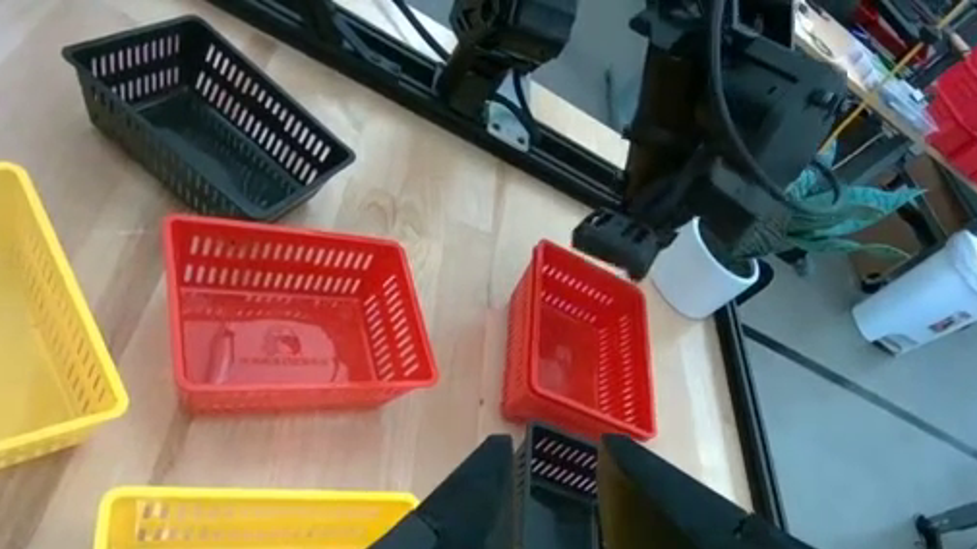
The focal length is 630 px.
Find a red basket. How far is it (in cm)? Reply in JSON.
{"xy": [295, 316], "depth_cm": 42.4}
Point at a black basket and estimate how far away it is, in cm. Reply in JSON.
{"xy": [184, 103], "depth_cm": 46.7}
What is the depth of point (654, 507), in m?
0.077
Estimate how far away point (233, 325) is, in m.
0.396
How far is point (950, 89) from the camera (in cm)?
235.5
